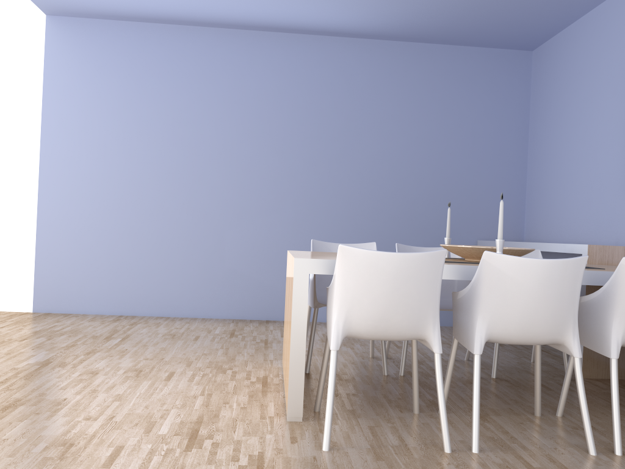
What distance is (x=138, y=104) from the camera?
4970mm

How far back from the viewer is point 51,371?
3.00 meters

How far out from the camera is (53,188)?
4915 millimetres

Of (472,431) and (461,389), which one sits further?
(461,389)

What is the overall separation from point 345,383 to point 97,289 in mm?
2904

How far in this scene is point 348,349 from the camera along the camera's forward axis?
3.96 meters

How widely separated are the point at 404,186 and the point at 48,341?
3283 mm

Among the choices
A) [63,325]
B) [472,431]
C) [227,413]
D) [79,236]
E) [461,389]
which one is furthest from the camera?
[79,236]

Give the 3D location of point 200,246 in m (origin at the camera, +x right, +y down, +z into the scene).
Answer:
(-1.04, 0.11, 5.02)

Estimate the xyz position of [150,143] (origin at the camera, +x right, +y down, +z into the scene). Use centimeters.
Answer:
(-149, -83, 498)

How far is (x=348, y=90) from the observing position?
16.8ft

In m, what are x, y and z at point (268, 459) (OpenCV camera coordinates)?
(-0.16, 0.82, 1.97)

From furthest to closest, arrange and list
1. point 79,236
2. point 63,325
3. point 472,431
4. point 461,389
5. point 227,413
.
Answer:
point 79,236, point 63,325, point 461,389, point 227,413, point 472,431

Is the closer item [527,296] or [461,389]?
[527,296]

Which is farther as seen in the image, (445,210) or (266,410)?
(445,210)

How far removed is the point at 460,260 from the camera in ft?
9.69

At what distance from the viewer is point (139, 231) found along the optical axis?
4975 millimetres

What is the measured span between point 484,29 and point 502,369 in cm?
297

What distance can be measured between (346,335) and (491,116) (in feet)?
12.3

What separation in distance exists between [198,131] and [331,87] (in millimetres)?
1307

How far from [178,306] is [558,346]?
352 centimetres

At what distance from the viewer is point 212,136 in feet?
16.5

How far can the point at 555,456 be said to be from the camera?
2.12 m
